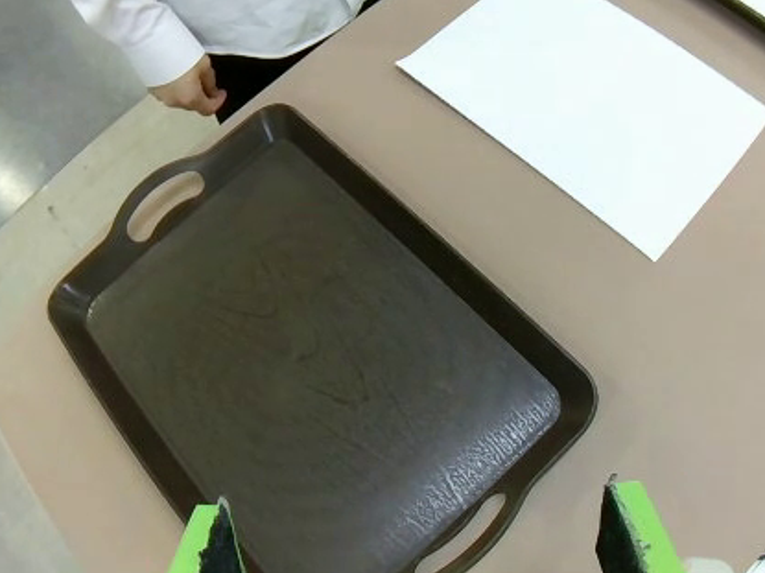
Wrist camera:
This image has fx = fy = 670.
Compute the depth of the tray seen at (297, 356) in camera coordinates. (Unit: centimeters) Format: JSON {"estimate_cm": 52.0}
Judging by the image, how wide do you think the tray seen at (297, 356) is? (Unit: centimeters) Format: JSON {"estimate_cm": 29.1}
